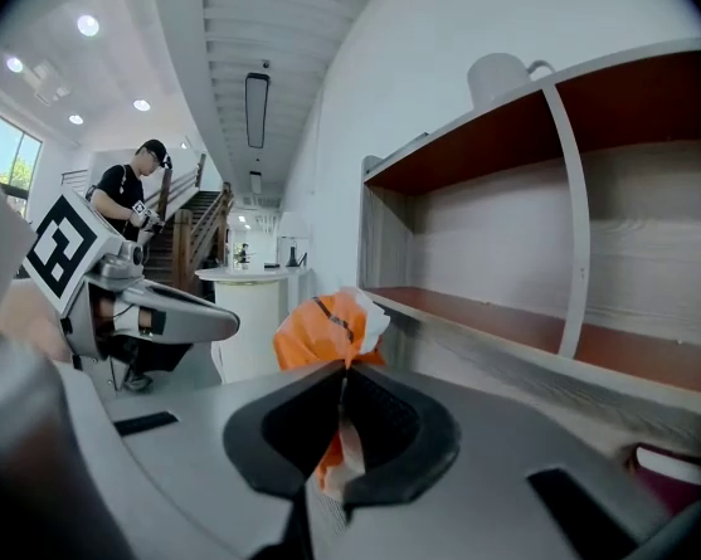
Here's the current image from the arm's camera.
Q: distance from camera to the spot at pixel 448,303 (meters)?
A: 0.250
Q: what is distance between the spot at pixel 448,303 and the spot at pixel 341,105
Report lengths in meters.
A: 1.111
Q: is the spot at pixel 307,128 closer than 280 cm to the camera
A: yes
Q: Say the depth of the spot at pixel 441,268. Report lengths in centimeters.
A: 33.6
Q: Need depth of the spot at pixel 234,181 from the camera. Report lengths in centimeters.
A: 351.2
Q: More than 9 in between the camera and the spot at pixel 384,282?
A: yes
